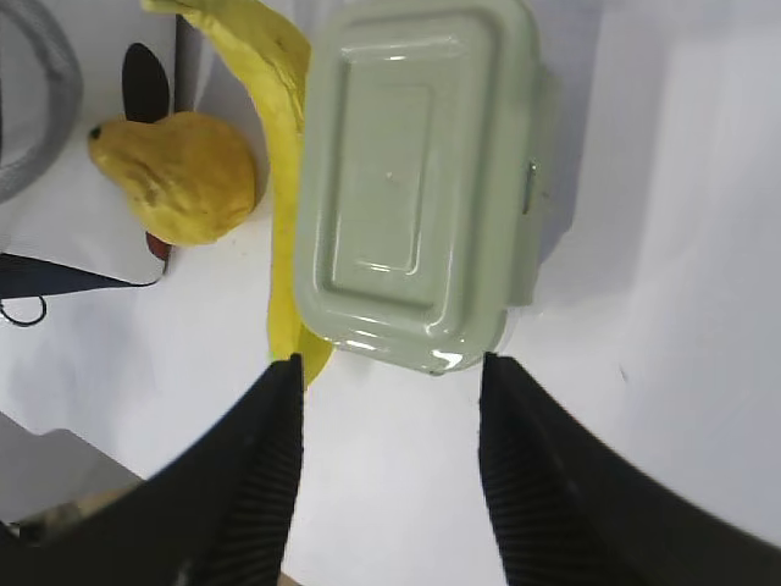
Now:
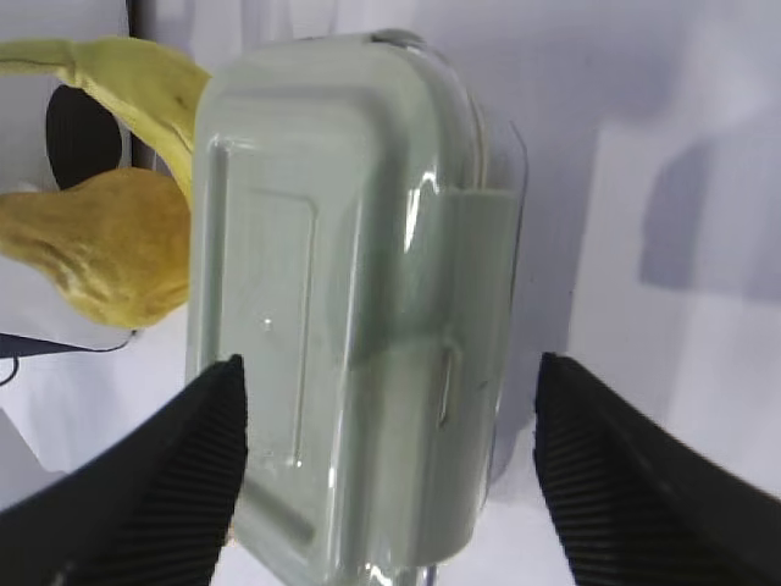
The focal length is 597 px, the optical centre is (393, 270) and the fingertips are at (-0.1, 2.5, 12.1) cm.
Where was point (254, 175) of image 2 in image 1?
[375, 75]
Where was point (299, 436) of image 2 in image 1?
[416, 247]
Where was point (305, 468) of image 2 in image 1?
[423, 264]
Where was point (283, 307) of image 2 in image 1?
[403, 161]
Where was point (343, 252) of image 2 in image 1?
[461, 110]
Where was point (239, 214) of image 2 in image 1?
[365, 102]
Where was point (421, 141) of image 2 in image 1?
[517, 32]
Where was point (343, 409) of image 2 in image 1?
[459, 206]
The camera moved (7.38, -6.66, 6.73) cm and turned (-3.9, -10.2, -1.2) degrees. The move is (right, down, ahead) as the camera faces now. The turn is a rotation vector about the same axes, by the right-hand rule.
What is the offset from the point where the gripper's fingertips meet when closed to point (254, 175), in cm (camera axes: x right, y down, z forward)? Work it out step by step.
Match in image 1: (375, 75)
Lens distortion: small
Corrected for the turn = (375, 75) rotated by (3.9, 10.2, 1.2) degrees = (488, 27)
Parallax in x = 488 - 254 = 234 px
Pixels from centre = 488 - 393 = 95 px
Depth = (focal length * move right - pixels from centre * move ahead) / parallax = (597 * 7.38 - 95 * 6.73) / 234 = (4405.86 - 639.35) / 234 = 3766.51 / 234 = 16.1 cm
Right of the camera = (x - centre x) * depth / focal length = (254 - 393) * 16.1 / 597 = -3.7 cm
Down from the camera = (y - centre y) * depth / focal length = (175 - 270) * 16.1 / 597 = -2.6 cm
Offset = (right, down, depth) - fingertips = (-3.7, -2.6, 16.1) - (-0.1, 2.5, 12.1) = (-3.6, -5.1, 4.0) cm
Between the fingers? no
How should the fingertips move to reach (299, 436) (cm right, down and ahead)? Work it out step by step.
Match in image 1: (416, 247)
Lens distortion: small
Corrected for the turn = (416, 247) rotated by (3.9, 10.2, 1.2) degrees = (526, 207)
Parallax in y = 207 - 436 = -229 px
Pixels from centre = 207 - 270 = -63 px
Depth = (focal length * move down - pixels from centre * move ahead) / parallax = (597 * (-6.66) - (-63) * 6.73) / (-229) = (-3976.02 - (-423.99)) / (-229) = -3552.03 / (-229) = 15.5 cm
Right of the camera = (x - centre x) * depth / focal length = (299 - 393) * 15.5 / 597 = -2.4 cm
Down from the camera = (y - centre y) * depth / focal length = (436 - 270) * 15.5 / 597 = 4.3 cm
Offset = (right, down, depth) - fingertips = (-2.4, 4.3, 15.5) - (-0.1, 2.5, 12.1) = (-2.3, 1.8, 3.4) cm
Between the fingers? no
